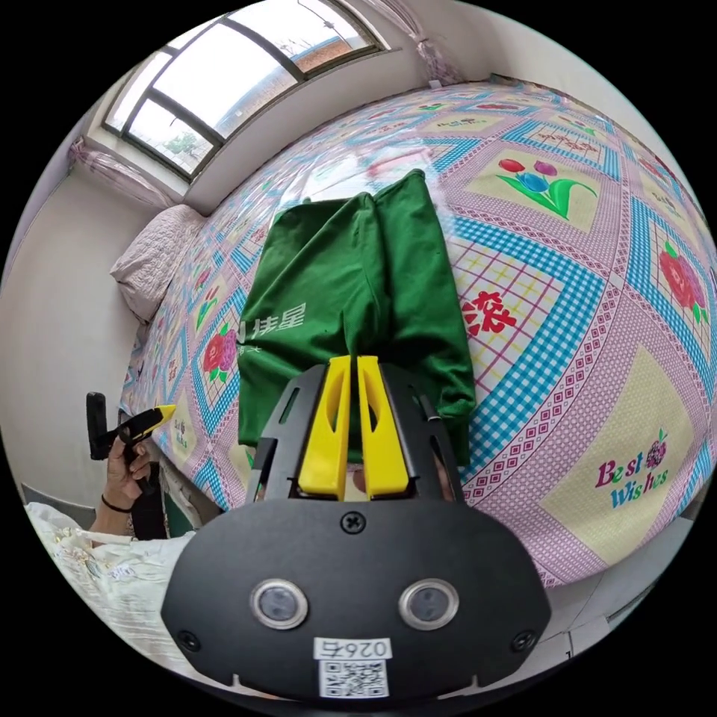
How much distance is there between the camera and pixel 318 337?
0.24 meters

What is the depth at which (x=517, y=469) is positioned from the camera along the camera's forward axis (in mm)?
141

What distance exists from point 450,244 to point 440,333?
138 mm

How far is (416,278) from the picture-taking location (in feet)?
0.71

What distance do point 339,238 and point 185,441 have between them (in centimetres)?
63.2

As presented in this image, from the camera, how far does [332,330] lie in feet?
0.78

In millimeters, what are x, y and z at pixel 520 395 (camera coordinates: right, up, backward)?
(145, -29, -156)

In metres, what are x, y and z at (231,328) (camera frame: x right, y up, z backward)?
(-0.301, 0.079, -0.432)

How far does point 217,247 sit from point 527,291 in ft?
3.90

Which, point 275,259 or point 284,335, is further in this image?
point 275,259

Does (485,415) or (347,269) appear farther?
(347,269)

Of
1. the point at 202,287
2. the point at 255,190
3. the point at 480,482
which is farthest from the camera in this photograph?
the point at 255,190

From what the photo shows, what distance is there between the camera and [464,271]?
0.694 feet

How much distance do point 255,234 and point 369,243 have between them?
1.801ft

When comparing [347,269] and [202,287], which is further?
[202,287]

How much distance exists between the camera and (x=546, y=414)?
140mm

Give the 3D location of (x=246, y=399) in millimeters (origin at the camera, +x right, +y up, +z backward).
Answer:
(-181, -57, -299)

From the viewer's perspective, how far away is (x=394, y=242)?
248 millimetres

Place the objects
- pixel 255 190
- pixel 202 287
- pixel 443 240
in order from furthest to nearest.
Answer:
pixel 255 190 → pixel 202 287 → pixel 443 240

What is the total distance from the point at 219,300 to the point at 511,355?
2.296 feet

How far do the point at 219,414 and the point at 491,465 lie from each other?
46.7 centimetres

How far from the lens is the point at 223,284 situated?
564 millimetres

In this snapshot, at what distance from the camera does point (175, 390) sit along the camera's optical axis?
55.9 centimetres
